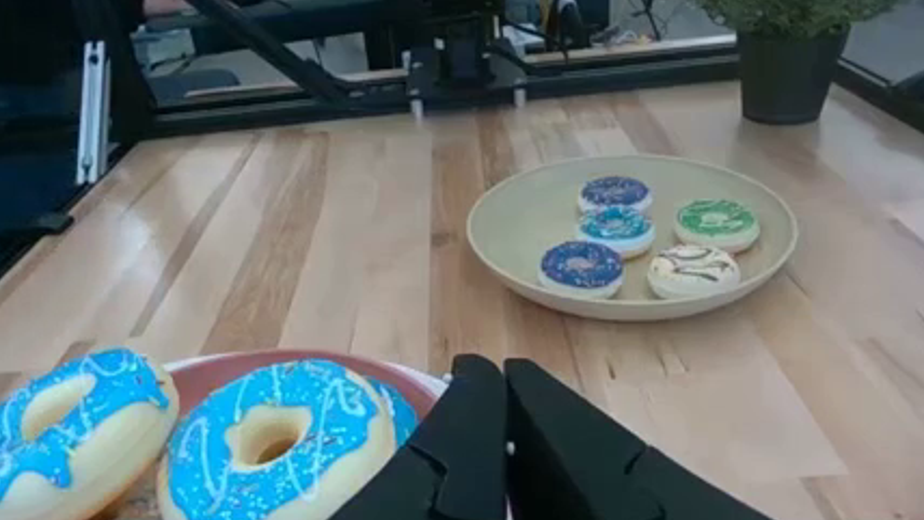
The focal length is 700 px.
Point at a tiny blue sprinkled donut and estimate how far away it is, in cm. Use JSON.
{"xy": [583, 266], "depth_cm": 41.0}
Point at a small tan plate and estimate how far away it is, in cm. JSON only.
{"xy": [525, 216], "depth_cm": 49.2}
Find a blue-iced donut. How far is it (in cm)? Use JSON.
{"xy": [65, 443], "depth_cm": 22.8}
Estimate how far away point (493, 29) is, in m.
0.720
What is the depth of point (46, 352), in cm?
42.4
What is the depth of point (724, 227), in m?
0.430
